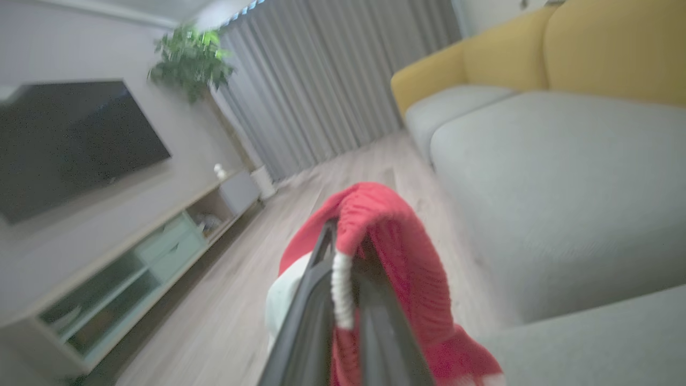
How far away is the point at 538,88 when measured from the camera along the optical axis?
4.151ft

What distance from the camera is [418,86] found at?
2518 mm

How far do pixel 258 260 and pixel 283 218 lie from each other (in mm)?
598

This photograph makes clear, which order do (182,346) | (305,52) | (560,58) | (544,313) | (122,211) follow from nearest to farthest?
(544,313), (560,58), (182,346), (122,211), (305,52)

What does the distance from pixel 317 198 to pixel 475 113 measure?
58.13 inches

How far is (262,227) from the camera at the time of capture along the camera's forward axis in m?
2.349

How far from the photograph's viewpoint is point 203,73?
2685 mm

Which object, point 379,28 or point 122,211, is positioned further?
point 379,28

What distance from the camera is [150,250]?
1.593 meters

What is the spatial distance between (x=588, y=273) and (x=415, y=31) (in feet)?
10.950

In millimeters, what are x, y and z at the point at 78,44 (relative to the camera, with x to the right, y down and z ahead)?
(-2047, -1240, 1882)

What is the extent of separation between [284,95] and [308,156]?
86.4 centimetres

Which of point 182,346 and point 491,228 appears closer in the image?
point 491,228

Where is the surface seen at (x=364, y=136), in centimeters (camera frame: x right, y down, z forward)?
(28.3, -91.5, 351.8)

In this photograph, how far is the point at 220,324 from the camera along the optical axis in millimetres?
1291

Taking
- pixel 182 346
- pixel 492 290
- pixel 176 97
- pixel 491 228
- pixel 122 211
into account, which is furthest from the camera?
pixel 176 97

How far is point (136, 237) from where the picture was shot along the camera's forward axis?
1.562 m

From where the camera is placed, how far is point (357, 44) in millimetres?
3081

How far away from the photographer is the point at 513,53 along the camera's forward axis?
1389 millimetres

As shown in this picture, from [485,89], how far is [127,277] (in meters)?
2.499

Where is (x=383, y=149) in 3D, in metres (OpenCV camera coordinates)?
(0.449, -0.605, 2.872)

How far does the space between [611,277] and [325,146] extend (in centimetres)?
344.7

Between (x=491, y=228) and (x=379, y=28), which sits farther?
(x=379, y=28)
